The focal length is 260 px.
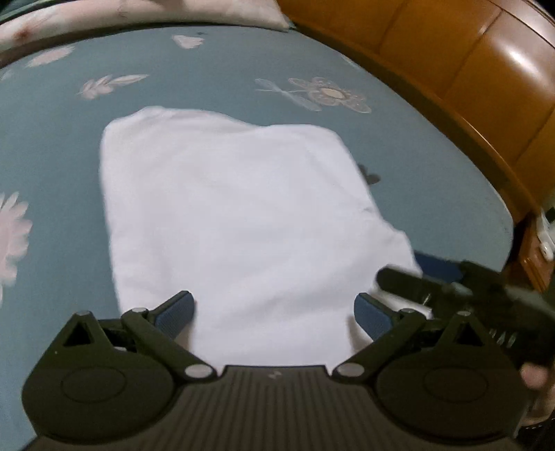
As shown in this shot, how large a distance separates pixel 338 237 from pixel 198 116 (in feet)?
0.626

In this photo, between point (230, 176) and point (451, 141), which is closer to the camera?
point (230, 176)

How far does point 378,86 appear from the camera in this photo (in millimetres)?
577

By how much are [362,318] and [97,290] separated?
0.169 metres

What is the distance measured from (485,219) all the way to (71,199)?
1.923ft

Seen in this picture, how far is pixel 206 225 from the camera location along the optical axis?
187 mm

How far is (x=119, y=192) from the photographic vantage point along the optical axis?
0.595 feet

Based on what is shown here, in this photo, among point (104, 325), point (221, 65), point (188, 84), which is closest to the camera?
point (104, 325)

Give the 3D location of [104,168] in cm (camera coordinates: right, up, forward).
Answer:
(-15.5, 6.0, 19.1)

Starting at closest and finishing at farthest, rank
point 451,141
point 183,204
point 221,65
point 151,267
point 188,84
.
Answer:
1. point 151,267
2. point 183,204
3. point 188,84
4. point 221,65
5. point 451,141

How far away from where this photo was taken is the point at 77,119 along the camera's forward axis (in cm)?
23.0

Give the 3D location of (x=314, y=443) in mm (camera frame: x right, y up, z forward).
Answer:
(8, -41, 37)

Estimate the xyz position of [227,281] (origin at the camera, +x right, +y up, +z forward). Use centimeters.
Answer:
(-3.2, -3.1, 16.7)

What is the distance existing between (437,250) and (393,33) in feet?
2.294

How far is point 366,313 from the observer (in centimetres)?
12.3

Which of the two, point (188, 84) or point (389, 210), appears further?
point (188, 84)

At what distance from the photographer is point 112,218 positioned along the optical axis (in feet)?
0.547

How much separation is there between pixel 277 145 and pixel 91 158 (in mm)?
195

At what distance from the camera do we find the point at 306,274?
187 mm

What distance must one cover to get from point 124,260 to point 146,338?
0.101 m

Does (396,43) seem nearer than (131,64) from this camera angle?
No

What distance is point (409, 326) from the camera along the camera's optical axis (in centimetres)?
8.0

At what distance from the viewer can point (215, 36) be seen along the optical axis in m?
0.526
